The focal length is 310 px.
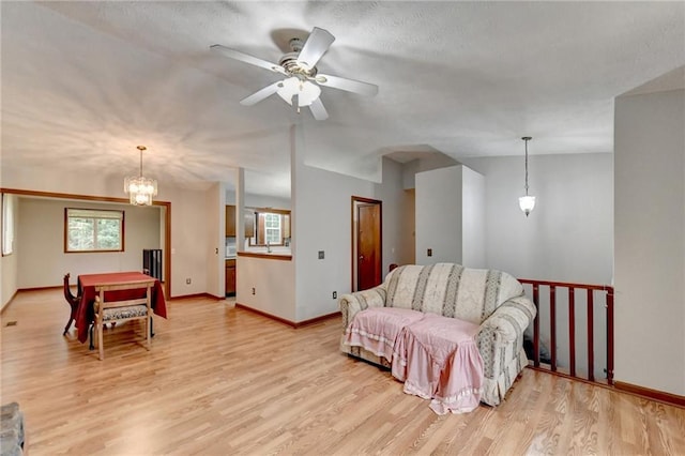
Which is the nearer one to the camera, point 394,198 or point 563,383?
point 563,383

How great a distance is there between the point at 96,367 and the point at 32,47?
2795 mm

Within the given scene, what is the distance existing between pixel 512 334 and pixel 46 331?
5.69m

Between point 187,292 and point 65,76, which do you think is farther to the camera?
point 187,292

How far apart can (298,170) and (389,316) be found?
232 centimetres

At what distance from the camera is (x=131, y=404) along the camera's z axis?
237cm

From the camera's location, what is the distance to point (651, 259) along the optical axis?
2.48 meters

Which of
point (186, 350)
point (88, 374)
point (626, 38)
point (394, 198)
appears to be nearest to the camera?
point (626, 38)

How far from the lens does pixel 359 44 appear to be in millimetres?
2086

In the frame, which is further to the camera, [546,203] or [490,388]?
[546,203]

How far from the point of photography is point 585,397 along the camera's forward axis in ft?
8.03

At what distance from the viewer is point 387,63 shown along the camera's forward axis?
91.0 inches

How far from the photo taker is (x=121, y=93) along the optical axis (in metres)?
2.87

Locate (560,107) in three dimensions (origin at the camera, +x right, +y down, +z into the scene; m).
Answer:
(2.06, -1.14, 2.91)

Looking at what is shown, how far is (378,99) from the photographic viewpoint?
118 inches

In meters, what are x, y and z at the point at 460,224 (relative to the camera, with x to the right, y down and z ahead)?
(1.67, -0.05, 4.33)

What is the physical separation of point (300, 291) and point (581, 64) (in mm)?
3703

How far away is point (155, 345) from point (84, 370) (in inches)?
29.3

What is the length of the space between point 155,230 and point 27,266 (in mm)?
2721

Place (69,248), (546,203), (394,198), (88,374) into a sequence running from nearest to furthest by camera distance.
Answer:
(88,374)
(546,203)
(394,198)
(69,248)

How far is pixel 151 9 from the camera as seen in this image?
181cm

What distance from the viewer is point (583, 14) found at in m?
1.70

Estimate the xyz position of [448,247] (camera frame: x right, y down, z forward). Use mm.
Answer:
(1544, 287, 4457)
